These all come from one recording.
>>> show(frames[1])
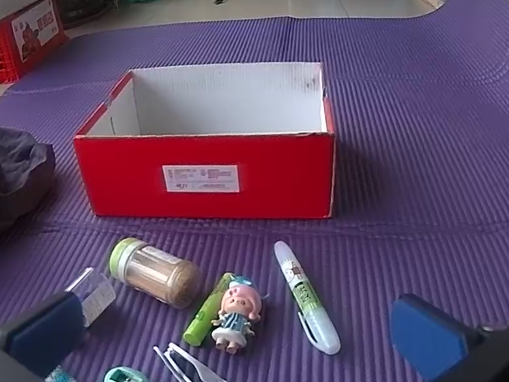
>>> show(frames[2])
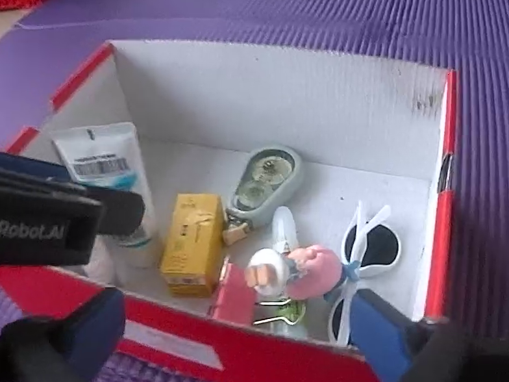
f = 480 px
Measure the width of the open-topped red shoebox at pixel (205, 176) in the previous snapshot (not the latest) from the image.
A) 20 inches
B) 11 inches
B)
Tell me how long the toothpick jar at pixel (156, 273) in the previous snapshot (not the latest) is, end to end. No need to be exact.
4 inches
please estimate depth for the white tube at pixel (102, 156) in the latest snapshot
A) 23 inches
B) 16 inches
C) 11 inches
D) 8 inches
C)
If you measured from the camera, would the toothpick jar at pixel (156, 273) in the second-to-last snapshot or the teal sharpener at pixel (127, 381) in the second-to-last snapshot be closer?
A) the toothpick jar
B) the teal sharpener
B)
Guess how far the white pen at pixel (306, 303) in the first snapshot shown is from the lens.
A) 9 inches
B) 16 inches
B)
